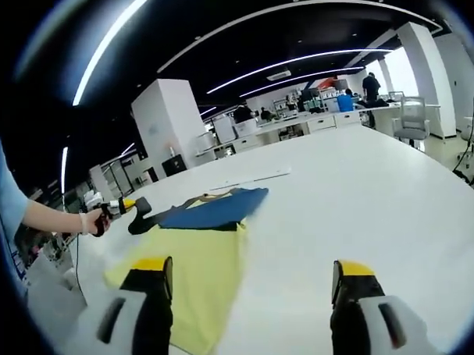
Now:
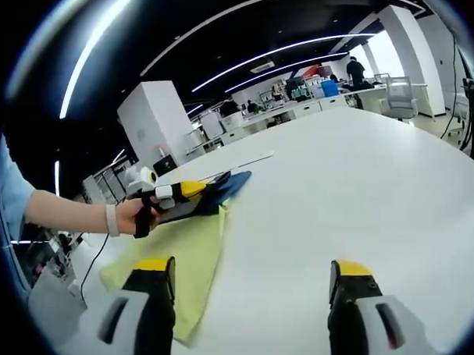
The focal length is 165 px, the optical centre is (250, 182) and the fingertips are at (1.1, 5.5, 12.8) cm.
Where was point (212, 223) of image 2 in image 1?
[228, 239]
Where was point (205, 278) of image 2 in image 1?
[225, 293]
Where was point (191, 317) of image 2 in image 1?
[210, 338]
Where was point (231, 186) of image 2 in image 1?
[248, 203]
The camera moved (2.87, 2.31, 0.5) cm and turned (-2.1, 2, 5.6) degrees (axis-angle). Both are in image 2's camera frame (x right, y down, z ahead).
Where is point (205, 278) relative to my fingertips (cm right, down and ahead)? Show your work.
Same point in image 1: (225, 293)
Lens distortion: too large to triangulate
Estimated depth ≈ 16.4 cm
Right of the camera ≈ -5.2 cm
Down from the camera ≈ 11.2 cm
Offset = (right, down, depth) - fingertips = (-5.2, 11.2, 16.4) - (1.1, 5.5, 12.8) = (-6.3, 5.7, 3.6) cm
Is that point where the fingertips would close? no
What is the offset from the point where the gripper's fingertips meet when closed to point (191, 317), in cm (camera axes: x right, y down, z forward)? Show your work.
Same point in image 1: (210, 338)
Lens distortion: too large to triangulate
Estimated depth ≈ 11.8 cm
Right of the camera ≈ -6.0 cm
Down from the camera ≈ 13.7 cm
Offset = (right, down, depth) - fingertips = (-6.0, 13.7, 11.8) - (1.1, 5.5, 12.8) = (-7.1, 8.2, -1.0) cm
Is that point where the fingertips would close? no
